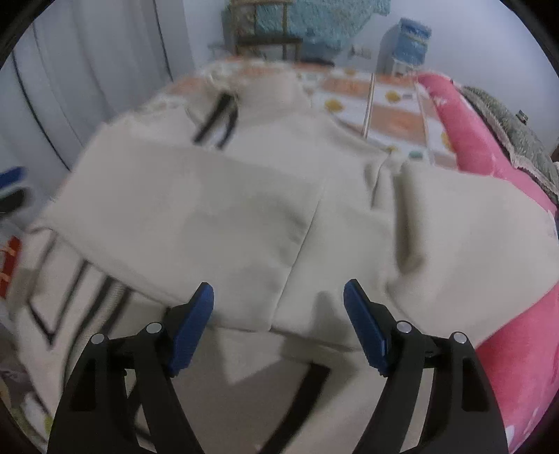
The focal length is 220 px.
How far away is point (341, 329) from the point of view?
0.122 metres

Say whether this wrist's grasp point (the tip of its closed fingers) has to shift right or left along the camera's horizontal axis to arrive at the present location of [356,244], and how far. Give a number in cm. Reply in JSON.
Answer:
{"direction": "right", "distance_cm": 5.6}

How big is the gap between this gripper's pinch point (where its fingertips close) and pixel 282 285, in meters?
0.009

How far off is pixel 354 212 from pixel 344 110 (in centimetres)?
21.9

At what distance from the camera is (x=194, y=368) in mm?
119

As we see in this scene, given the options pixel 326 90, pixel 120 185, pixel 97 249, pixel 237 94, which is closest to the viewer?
pixel 97 249

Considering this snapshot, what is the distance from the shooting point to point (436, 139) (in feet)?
0.802

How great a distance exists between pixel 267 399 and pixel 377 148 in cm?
26.8

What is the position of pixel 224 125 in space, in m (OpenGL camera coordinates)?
(-0.067, 0.132, -0.241)

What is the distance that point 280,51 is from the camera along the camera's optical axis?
52.95 inches

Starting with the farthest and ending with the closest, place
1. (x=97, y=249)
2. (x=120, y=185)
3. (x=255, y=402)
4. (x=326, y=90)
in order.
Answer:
(x=326, y=90)
(x=120, y=185)
(x=97, y=249)
(x=255, y=402)

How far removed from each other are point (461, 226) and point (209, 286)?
221mm

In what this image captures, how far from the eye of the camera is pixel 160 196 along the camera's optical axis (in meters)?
0.187

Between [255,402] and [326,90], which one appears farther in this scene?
[326,90]

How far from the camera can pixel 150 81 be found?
3.651 feet

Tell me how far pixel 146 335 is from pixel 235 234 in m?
0.104

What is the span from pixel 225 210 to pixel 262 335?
0.330 ft

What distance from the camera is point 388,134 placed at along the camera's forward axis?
0.838 feet

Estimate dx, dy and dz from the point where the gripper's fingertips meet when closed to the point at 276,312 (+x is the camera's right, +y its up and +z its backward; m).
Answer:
(-0.002, -0.017, -0.004)

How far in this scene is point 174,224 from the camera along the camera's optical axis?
17.1cm

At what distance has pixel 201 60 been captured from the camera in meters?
1.248

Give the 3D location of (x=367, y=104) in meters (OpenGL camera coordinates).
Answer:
(0.155, 0.215, -0.299)

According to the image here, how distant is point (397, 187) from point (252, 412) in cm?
22.4

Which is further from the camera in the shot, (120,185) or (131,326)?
(120,185)

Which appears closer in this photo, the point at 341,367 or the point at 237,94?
the point at 341,367

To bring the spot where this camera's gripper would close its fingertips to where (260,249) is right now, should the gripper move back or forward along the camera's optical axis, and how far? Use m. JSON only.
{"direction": "forward", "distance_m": 0.022}

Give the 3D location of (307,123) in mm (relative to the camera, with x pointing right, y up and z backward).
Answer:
(36, 126, -229)
